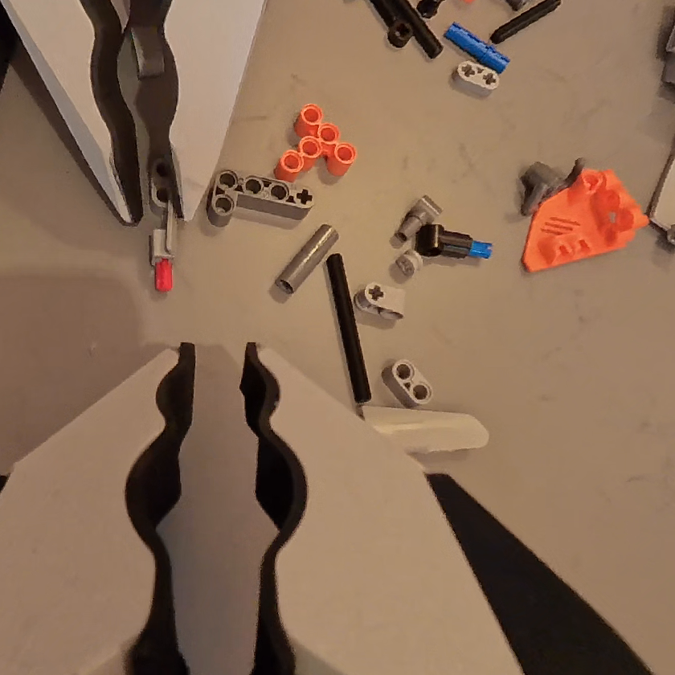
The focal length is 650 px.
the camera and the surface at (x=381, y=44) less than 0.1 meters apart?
No

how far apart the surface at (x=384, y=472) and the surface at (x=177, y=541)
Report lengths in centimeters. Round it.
About 10 centimeters

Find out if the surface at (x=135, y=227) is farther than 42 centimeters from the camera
No

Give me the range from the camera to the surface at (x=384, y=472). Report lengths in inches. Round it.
About 4 inches

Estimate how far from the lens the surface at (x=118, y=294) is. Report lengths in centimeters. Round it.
About 18 centimeters

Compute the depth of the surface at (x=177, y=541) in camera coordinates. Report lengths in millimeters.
About 172 millimeters

